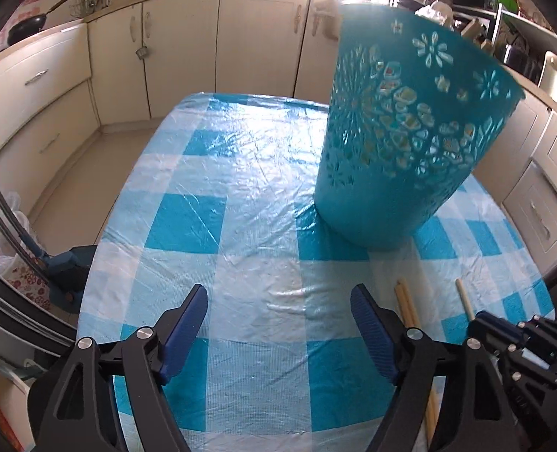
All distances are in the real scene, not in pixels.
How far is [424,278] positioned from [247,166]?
190mm

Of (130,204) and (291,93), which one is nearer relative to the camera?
(130,204)

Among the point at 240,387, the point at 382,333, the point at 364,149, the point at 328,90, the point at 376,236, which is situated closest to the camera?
the point at 382,333

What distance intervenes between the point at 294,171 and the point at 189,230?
0.116m

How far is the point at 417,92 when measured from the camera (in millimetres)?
74

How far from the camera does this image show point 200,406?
8.6 cm

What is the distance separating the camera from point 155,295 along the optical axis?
12.2 cm

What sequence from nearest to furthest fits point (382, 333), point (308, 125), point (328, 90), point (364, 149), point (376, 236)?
point (382, 333) < point (364, 149) < point (376, 236) < point (308, 125) < point (328, 90)

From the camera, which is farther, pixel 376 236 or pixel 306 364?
pixel 376 236

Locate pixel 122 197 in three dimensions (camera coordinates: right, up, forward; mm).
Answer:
(-138, 25, 166)

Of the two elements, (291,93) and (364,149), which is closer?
(364,149)

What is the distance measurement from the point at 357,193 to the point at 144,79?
1.186m

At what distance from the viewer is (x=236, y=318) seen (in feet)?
0.404

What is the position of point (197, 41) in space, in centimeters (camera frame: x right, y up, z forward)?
(-35.0, 80.6, 69.9)

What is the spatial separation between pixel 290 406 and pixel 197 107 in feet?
1.150

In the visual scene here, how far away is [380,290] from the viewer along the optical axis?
0.480ft

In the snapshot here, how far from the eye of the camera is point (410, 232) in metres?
0.152

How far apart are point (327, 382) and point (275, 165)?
0.623ft

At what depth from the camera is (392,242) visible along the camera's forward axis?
159 millimetres

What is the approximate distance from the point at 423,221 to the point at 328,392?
13.1 centimetres

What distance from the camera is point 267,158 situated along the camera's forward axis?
0.735 feet

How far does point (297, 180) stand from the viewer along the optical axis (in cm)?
20.9

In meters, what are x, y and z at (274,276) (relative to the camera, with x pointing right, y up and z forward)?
(-0.003, -0.033, 0.145)
